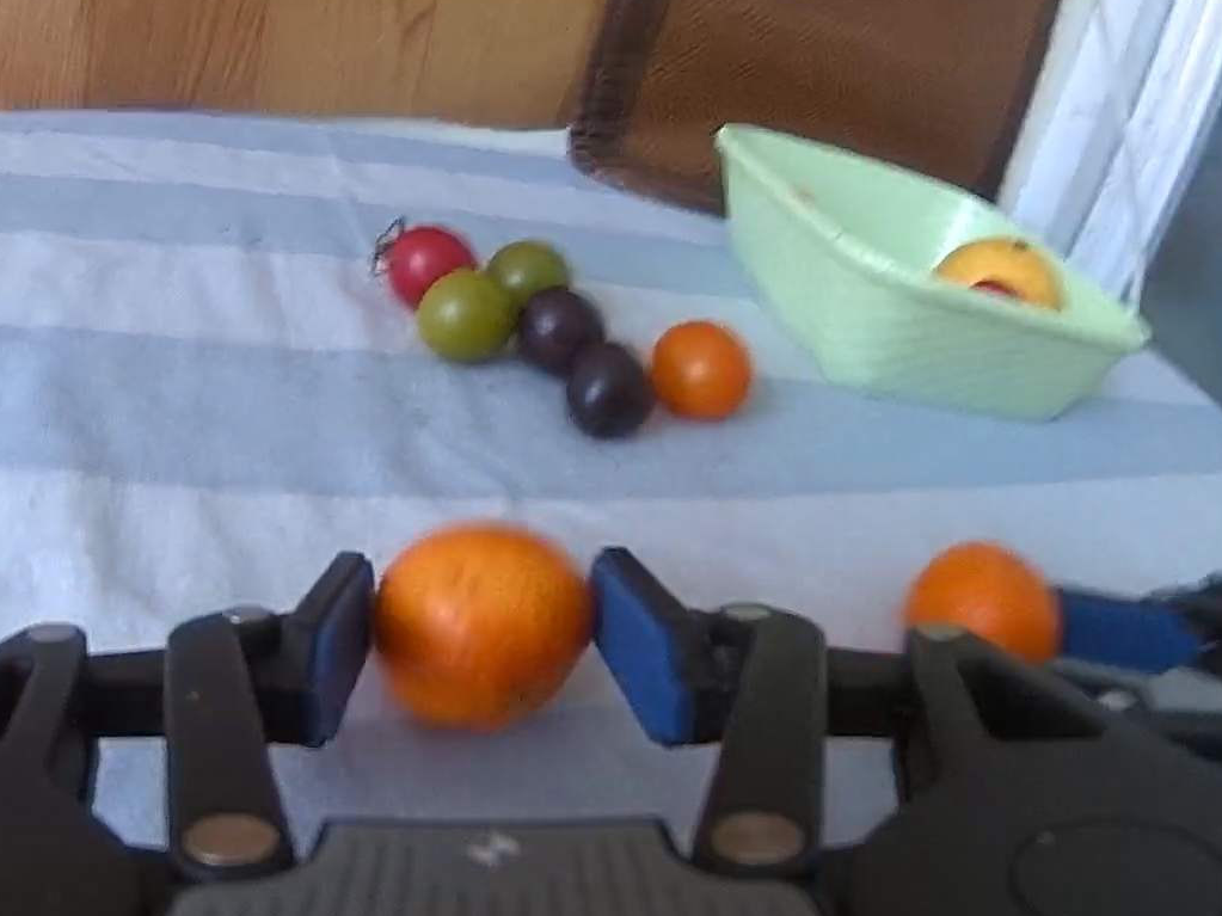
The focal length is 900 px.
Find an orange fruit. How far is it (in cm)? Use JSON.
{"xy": [480, 626], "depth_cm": 13.3}
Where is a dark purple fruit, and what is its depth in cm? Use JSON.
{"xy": [560, 324], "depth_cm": 25.4}
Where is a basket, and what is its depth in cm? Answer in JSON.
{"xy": [885, 345], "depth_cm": 29.2}
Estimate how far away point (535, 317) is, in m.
0.26
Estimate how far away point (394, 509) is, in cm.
20.2
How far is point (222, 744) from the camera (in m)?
0.07
